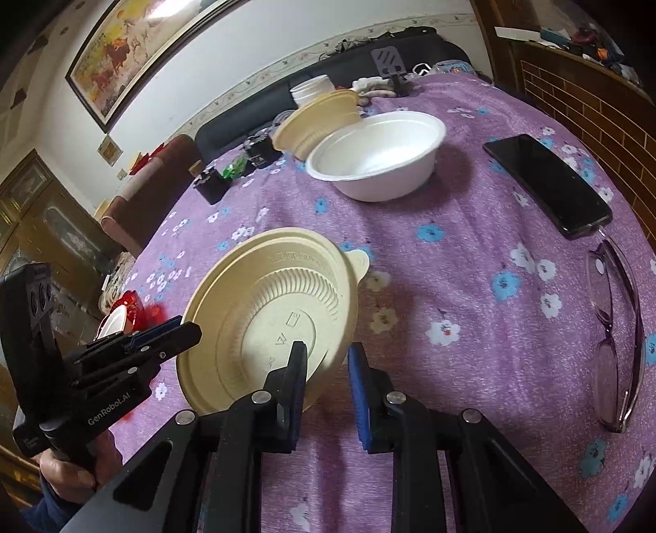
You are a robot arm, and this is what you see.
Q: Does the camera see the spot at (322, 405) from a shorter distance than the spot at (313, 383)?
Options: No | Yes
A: No
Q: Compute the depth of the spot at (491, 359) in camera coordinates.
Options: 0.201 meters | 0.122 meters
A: 0.122 meters
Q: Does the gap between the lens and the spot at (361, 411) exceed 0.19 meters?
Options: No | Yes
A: No
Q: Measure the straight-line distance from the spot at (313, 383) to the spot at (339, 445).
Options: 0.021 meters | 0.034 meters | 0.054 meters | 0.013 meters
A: 0.054 meters
